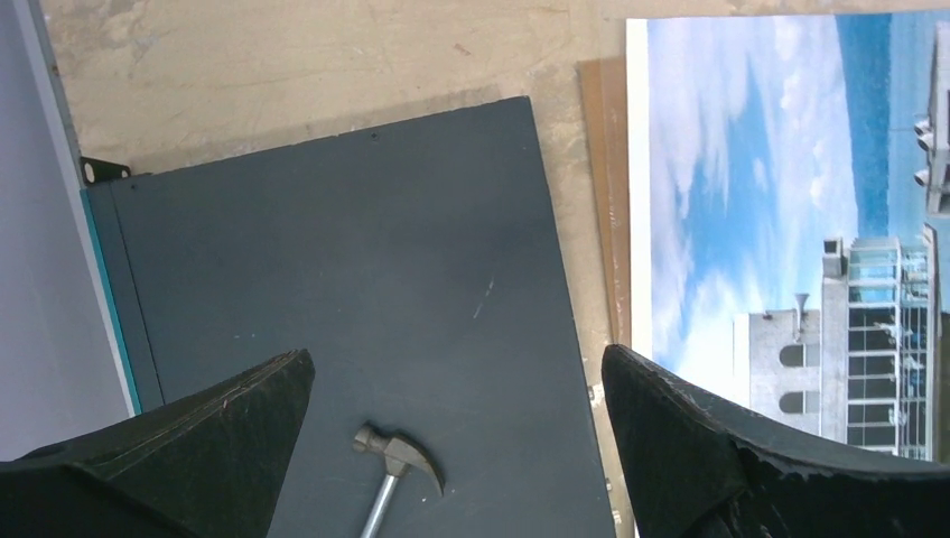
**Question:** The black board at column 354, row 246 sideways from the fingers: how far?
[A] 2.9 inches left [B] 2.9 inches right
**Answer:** A

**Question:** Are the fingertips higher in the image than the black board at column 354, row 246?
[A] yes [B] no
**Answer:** B

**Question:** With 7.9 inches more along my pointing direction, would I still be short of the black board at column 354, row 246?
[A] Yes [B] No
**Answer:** B

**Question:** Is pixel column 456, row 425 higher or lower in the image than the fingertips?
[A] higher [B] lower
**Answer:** B

